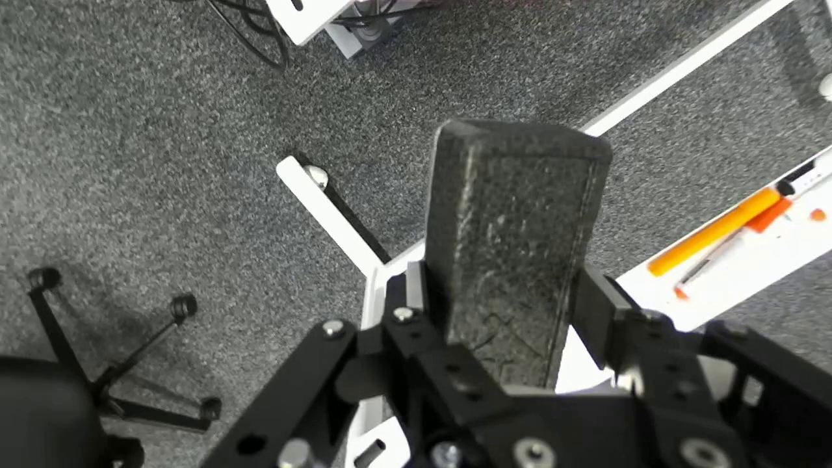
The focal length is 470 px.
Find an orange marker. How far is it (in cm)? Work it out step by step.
Location: (764, 199)
Edge pixels: (651, 272), (777, 191)
Size in the image = √((777 - 651)² + (272 - 191)²) = 150 px
Real size ≈ 15.1 cm
Distance from the camera = focal length × real size / size in the image = 470 × 15.1 / 150 = 47.3 cm
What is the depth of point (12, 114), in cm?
117.4
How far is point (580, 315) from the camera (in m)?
0.155
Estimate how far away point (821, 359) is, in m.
1.401
